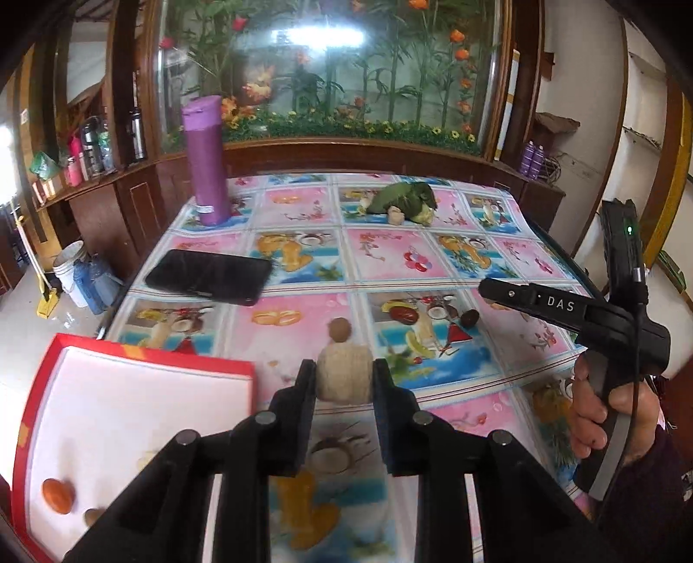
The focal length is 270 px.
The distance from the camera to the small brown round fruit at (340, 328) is 254 mm.
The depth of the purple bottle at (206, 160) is 342 mm.
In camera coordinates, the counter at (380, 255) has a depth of 375 mm.
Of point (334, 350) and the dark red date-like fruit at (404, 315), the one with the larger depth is the dark red date-like fruit at (404, 315).
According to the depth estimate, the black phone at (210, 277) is 299 mm from the camera.
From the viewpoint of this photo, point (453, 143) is 1182 mm away.
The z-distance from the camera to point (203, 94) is 864 mm.
